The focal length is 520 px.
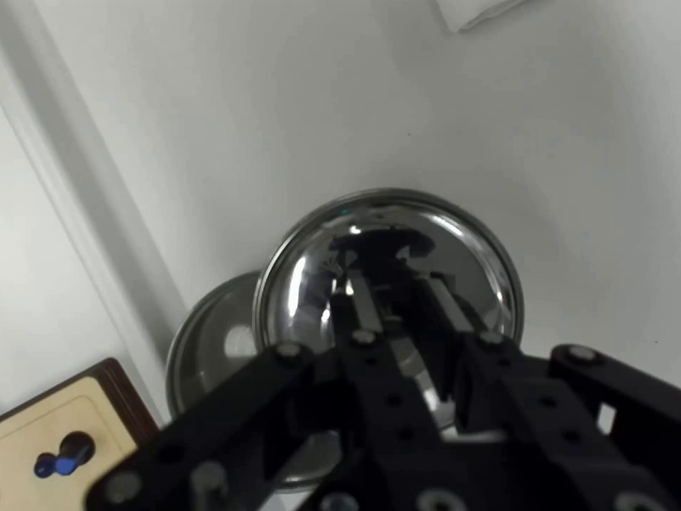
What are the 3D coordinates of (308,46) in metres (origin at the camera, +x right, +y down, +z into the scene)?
(-0.015, -0.097, 0.242)

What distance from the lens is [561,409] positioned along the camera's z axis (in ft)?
0.33

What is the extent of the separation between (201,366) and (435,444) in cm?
16.9

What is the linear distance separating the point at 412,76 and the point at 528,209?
3.36 inches

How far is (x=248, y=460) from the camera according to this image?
0.323 ft

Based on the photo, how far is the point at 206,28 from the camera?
0.24 meters

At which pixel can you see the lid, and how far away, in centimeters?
(301,301), 18.4 centimeters

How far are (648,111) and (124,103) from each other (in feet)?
0.81

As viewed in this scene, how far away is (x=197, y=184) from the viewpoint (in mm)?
249

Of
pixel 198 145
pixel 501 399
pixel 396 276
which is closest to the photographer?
pixel 501 399

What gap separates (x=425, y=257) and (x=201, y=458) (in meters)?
0.12

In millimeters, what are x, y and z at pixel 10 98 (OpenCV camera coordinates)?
(-143, -68, 215)

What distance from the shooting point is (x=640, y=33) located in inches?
9.88

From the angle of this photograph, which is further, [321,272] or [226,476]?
[321,272]

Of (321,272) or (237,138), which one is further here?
(237,138)

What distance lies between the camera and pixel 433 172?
0.26m

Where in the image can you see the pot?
(215,348)

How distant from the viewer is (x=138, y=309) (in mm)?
233

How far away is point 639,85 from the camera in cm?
25.5
